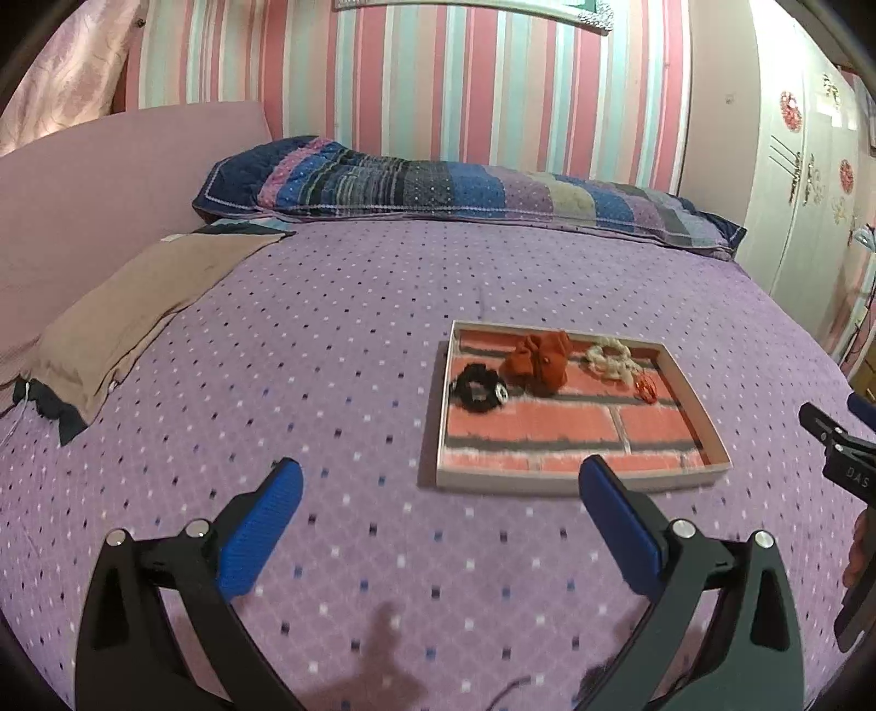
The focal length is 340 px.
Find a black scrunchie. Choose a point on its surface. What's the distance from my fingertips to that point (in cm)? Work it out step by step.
Where the fingertips would meet: at (437, 446), depth ≈ 13.1 cm
Black scrunchie: at (494, 396), depth ≈ 37.3 cm
Ahead = object depth − fingertip depth = 37.3 − 13.1 = 24.2 cm
Right of the fingertips ≈ 6.2 cm
Down from the fingertips ≈ 0.7 cm
Total distance = √(ahead² + right² + down²) = √(24.2² + 6.2² + 0.7²) = 25.0 cm
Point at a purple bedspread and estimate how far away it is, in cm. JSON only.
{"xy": [308, 356], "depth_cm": 43.4}
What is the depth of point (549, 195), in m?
0.998
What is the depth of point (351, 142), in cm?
140.4
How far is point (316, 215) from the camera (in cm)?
99.2
